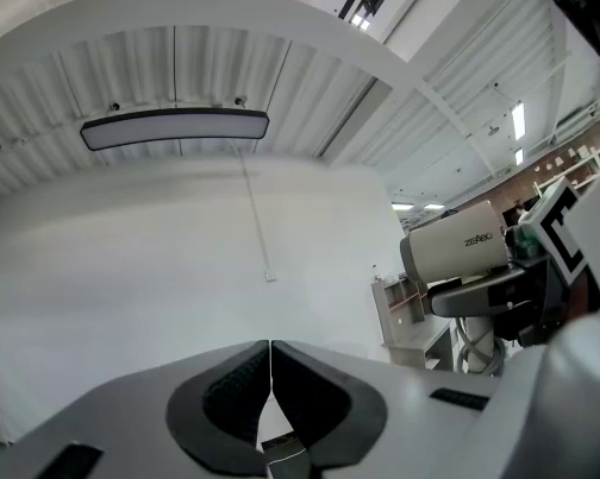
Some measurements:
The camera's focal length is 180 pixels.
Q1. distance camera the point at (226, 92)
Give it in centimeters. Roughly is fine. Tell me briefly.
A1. The estimated depth of the point at (226, 92) from the camera is 98 centimeters.

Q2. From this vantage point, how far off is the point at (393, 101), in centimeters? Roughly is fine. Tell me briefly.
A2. The z-distance from the camera to the point at (393, 101) is 141 centimeters.

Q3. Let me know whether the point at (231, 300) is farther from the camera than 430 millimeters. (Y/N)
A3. Y

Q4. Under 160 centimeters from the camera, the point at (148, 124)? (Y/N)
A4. Y

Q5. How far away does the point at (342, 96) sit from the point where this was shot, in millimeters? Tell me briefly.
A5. The z-distance from the camera to the point at (342, 96) is 1350 millimeters.

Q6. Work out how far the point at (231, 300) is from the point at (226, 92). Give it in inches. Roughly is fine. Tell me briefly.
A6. Measured point to point, the point at (231, 300) and the point at (226, 92) are 56 inches apart.

